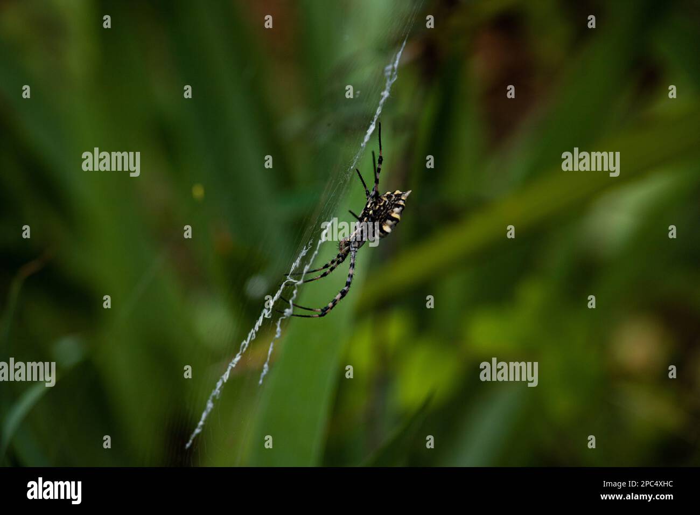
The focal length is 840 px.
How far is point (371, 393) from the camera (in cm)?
31.0
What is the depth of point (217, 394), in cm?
21.8
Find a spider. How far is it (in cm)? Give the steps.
Position in the image: (362, 232)
Endpoints: (312, 317), (380, 123)
Size in the image = √((380 − 312)² + (317 − 123)²) = 206 px
True size ≈ 5.1 cm
Depth = focal length × true size ÷ size in the image = 840 × 5.1 ÷ 206 = 20.8 cm
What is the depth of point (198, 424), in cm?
22.2
